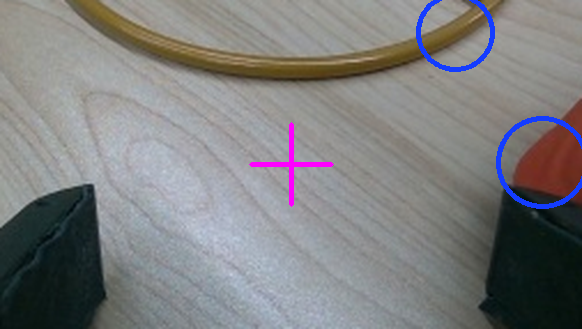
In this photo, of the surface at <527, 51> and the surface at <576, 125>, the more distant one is the surface at <527, 51>.
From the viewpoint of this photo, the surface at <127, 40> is 13 cm away.
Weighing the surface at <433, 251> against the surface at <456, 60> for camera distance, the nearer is the surface at <433, 251>.
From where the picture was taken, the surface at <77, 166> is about 11 cm away.
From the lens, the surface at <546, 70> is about 14 cm away.
